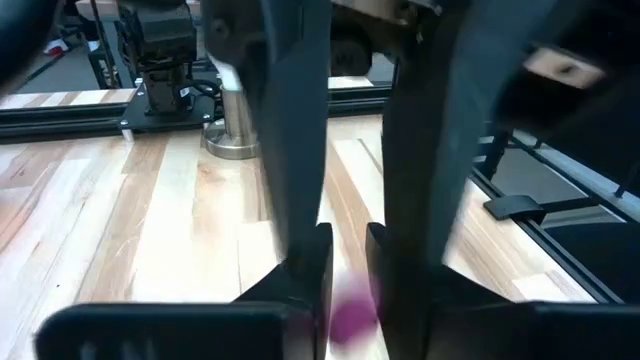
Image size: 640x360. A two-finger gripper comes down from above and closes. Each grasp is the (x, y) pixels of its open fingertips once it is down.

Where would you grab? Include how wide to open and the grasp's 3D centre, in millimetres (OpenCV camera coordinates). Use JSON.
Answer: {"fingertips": [[505, 188], [527, 230]], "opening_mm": 69, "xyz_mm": [206, 26, 342]}

